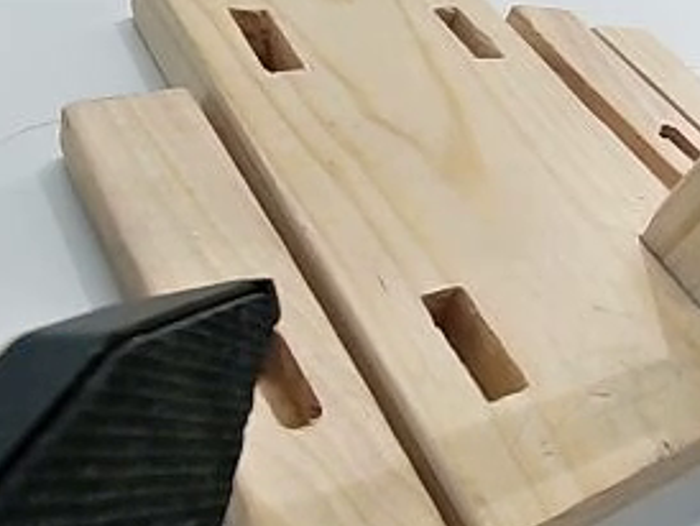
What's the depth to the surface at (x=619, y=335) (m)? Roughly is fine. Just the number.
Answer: 0.20
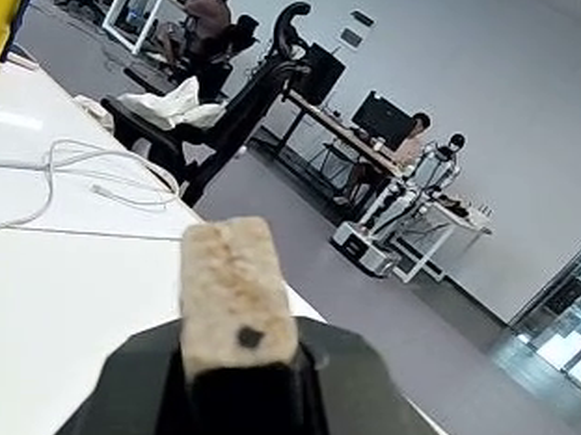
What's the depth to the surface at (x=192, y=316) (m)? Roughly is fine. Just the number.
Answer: 0.07
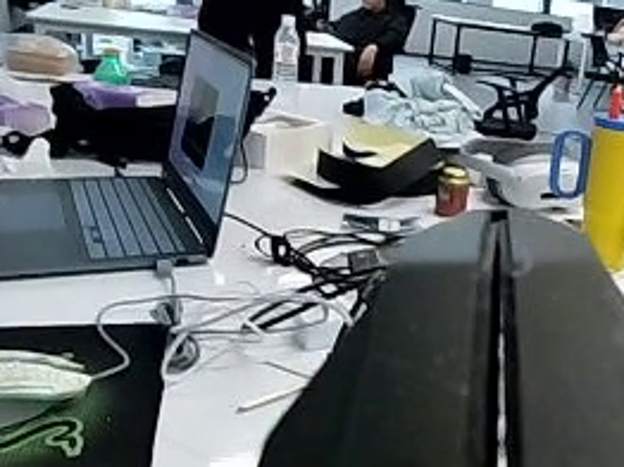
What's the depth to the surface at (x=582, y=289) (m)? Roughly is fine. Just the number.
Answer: 0.07
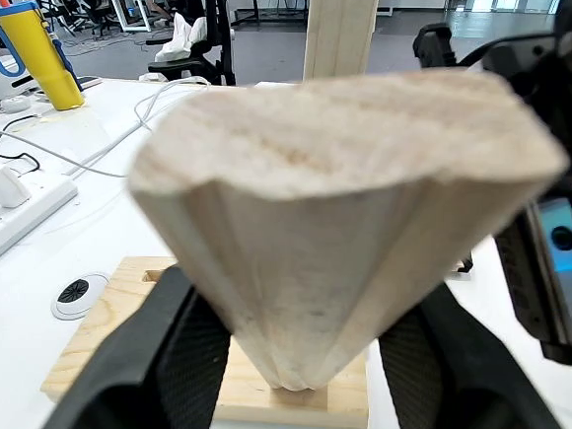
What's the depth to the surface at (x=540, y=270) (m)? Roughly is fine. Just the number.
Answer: 0.08
